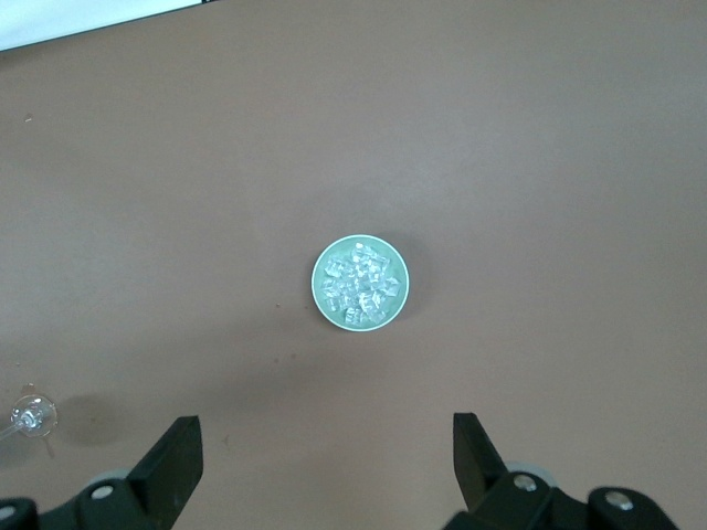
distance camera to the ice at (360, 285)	60.9 cm
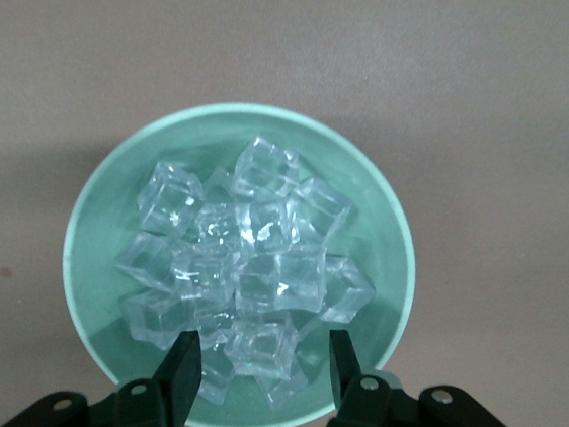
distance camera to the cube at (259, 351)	17.3 cm
